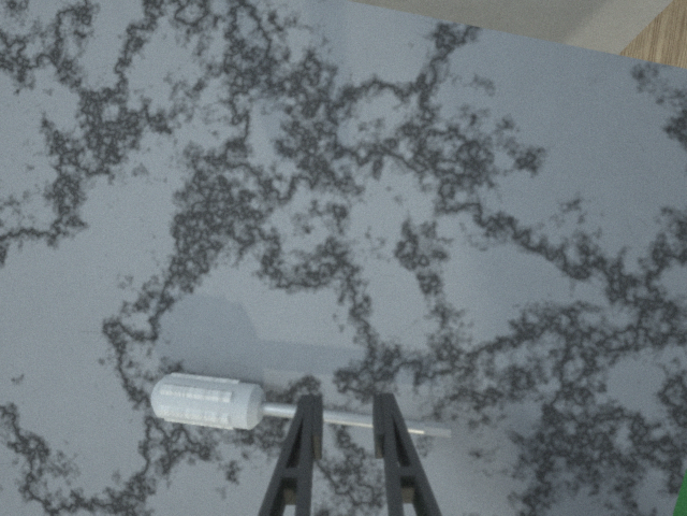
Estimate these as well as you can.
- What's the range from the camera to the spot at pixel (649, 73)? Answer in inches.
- About 6.6 inches.
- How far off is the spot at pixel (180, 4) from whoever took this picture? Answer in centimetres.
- 19.4 centimetres from the camera.
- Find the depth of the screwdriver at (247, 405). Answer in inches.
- Around 6.7 inches.
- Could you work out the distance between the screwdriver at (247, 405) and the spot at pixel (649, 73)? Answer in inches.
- Best guess: 7.7 inches.
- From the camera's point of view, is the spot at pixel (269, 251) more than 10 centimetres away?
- Yes.
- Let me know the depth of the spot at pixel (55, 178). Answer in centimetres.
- Around 20.1 centimetres.
